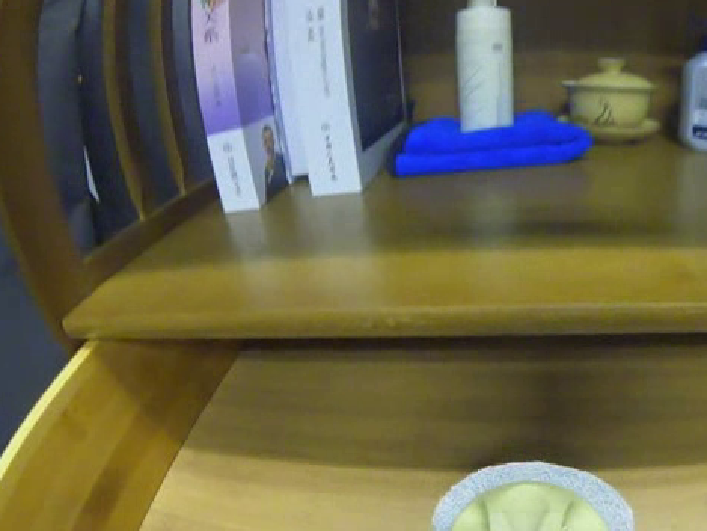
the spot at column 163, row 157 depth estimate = 0.343 m.
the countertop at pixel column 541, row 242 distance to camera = 0.207 m.
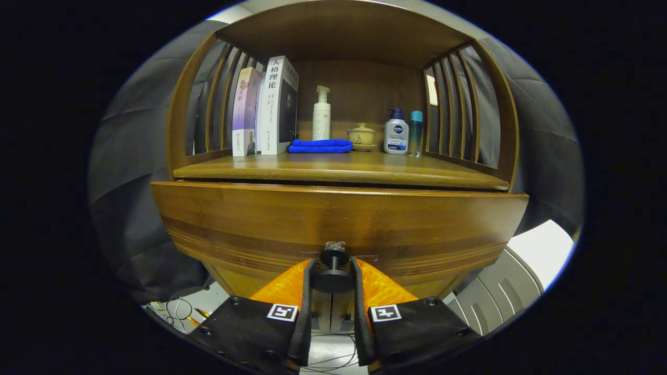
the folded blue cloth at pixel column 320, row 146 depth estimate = 0.345 m.
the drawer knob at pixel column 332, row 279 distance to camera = 0.114 m.
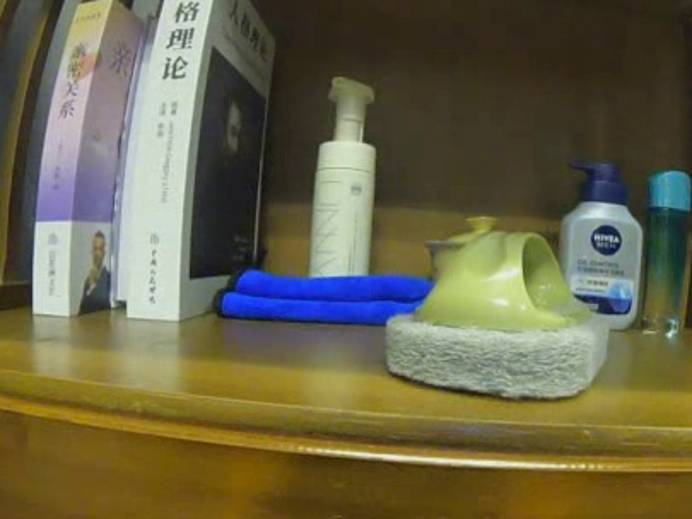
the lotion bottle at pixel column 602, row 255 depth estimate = 0.371 m.
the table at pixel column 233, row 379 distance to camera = 0.172 m.
